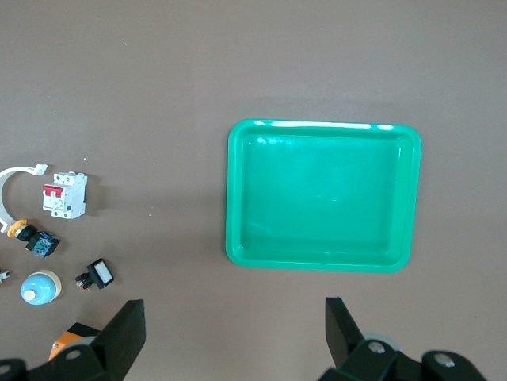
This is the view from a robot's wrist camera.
What's the lateral misalignment of the green tray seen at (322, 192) relative to the jaws?
A: 13.8 cm to the left
B: 13.8 cm to the right
Answer: B
How far to go forward till I'm level with the green tray?
A: 57.1 cm
B: 40.0 cm
Answer: B
